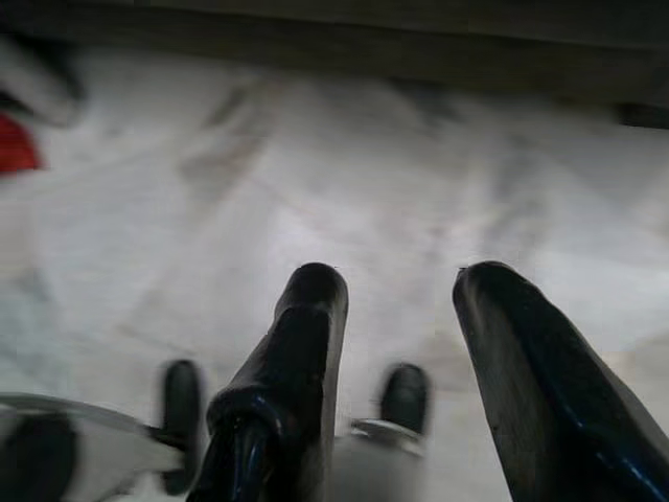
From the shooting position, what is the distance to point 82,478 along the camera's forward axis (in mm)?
339

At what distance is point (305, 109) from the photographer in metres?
0.768

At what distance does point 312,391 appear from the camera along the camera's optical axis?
0.061m

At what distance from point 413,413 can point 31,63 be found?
2.867 ft

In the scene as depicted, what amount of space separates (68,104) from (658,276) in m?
1.040

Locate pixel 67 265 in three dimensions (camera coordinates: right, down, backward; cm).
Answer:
(-48.4, 3.7, -76.1)

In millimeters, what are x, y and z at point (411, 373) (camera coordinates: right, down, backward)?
(109, 180, -587)

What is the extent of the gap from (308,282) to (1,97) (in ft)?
3.348

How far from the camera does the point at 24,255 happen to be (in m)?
0.779

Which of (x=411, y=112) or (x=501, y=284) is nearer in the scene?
(x=501, y=284)

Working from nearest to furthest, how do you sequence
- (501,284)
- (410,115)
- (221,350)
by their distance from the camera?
(501,284), (221,350), (410,115)

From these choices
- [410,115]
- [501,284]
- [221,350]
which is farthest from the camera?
[410,115]

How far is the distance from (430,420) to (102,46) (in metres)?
0.915

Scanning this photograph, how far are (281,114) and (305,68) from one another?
0.098m

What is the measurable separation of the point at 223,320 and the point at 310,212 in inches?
8.83

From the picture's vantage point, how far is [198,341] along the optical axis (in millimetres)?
664

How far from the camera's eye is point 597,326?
1.936 ft

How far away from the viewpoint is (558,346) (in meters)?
0.066

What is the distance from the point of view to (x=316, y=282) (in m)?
0.092

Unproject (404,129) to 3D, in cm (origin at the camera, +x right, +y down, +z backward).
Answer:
(12.4, -20.3, -73.8)

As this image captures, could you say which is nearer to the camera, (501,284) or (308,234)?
(501,284)

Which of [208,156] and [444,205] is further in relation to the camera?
[208,156]

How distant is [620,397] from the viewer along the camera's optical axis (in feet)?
0.197
